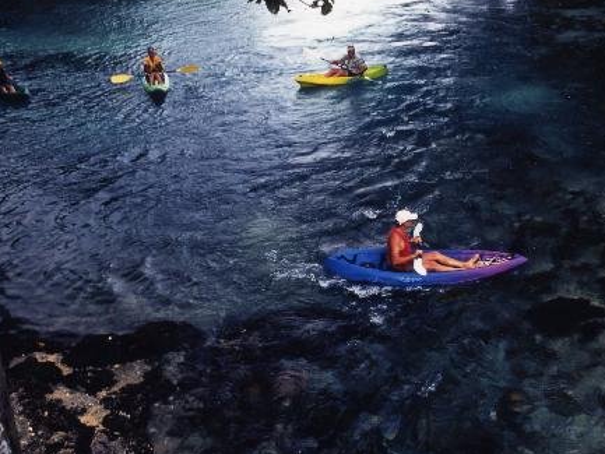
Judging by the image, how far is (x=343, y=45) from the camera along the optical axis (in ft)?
68.9

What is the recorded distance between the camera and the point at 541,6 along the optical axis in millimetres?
22450

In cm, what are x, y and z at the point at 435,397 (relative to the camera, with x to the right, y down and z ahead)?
(157, 202, 707)

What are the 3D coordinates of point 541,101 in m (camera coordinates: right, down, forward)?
(6.09, -3.21, 14.97)

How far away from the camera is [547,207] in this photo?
10466mm

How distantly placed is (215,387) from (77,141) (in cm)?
992

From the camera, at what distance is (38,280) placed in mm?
10158

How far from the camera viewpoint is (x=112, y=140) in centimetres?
1535

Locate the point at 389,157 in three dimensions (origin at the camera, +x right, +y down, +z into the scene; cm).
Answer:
(191, -154, 1317)

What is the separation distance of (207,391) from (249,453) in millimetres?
1105

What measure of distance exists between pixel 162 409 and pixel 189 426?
430 mm

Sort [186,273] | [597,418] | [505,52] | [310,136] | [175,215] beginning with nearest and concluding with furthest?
[597,418]
[186,273]
[175,215]
[310,136]
[505,52]

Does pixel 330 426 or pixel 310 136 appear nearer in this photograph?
pixel 330 426

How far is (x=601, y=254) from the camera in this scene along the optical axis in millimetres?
8964

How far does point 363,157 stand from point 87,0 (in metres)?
22.9

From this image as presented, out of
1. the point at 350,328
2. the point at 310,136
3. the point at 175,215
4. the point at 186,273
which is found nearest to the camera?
the point at 350,328

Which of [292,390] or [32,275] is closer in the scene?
[292,390]

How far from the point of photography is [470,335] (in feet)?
25.8

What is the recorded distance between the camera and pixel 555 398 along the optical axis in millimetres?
6740

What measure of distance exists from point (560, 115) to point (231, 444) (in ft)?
37.4

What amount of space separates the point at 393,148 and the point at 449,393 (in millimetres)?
7477

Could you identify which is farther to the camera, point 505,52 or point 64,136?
point 505,52

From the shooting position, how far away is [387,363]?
7.64 metres
